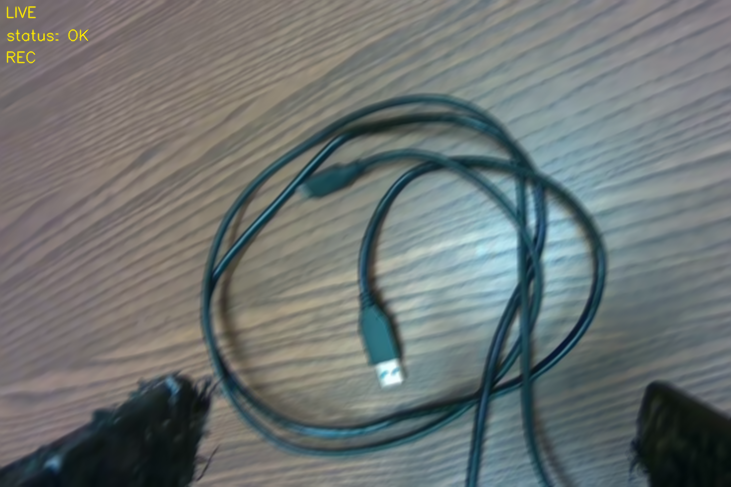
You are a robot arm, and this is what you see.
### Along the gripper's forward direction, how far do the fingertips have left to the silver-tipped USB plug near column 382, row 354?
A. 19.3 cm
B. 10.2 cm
B.

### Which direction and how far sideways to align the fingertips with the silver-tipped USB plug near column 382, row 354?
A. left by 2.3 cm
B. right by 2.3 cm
A.

